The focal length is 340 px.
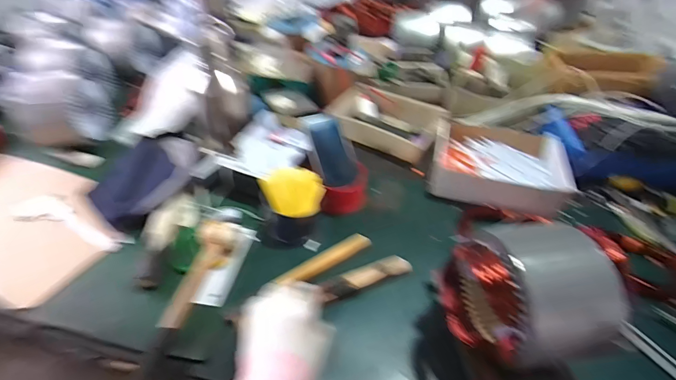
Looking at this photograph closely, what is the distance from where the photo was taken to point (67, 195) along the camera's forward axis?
2.247 ft

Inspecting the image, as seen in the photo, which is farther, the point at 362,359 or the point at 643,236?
the point at 643,236

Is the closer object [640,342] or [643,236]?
[640,342]

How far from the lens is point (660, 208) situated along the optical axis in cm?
71.9

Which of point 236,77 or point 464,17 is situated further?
point 464,17

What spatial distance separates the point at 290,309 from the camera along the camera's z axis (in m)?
0.43

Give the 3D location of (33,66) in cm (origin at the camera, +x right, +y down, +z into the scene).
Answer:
(-75.1, -30.5, 84.5)

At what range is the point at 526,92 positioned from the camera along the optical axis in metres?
0.91

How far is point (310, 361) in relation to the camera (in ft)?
1.33

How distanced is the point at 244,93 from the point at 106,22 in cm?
58.9

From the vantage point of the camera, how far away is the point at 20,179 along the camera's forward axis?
70.2cm

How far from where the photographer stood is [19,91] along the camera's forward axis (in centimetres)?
69.4

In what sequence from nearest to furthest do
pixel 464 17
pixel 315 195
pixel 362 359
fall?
pixel 362 359 → pixel 315 195 → pixel 464 17

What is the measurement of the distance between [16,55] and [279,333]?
95.8 centimetres

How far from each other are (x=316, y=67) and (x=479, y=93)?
0.44 m

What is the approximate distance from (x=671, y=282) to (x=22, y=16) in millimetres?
1602

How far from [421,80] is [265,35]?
53.9 cm

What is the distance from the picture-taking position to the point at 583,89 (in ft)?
3.00

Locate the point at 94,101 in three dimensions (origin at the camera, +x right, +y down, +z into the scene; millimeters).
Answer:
(-559, -204, 787)

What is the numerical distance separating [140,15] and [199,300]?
96.7cm

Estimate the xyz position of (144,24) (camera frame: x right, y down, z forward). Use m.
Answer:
(-0.580, -0.498, 1.029)

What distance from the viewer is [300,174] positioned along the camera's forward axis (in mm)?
618

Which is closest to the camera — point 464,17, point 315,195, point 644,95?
point 315,195
